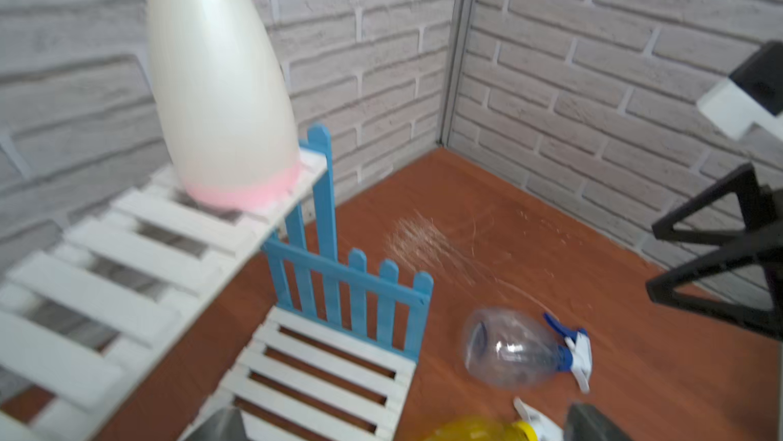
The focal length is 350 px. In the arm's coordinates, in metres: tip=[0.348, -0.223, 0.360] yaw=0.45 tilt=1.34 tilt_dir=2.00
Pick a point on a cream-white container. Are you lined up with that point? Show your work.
Cream-white container: pixel (221, 87)
Where the gripper would land if lowered straight down: below the image
Gap right in the image ≈ -0.102 m
Gap up in the image ≈ 0.148 m
Image right, in the arm's axes = (cos(yaw), sin(yaw)) = (cos(0.45), sin(0.45)) = (0.900, 0.435)
Image up, in the arm's axes = (-sin(yaw), cos(yaw)) = (-0.435, 0.900)
Move = gap right * image right + gap up * image up = -0.102 * (0.900, 0.435) + 0.148 * (-0.435, 0.900) = (-0.156, 0.089) m
New position = tip + move = (0.348, -0.223) + (-0.156, 0.089) = (0.192, -0.134) m
Length of the move = sqrt((-0.156)^2 + 0.089^2) = 0.180 m
Lined up (within 0.02 m)? 0.180 >= 0.02, so no
